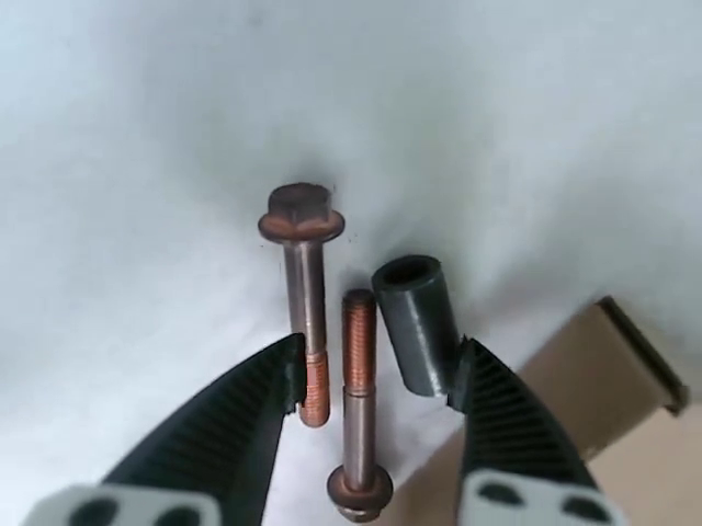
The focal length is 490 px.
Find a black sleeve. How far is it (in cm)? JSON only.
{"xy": [417, 322], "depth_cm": 12.8}
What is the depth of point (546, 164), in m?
0.124
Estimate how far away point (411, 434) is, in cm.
17.5
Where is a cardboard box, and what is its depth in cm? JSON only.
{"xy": [598, 355], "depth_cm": 13.8}
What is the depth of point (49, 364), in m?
0.162
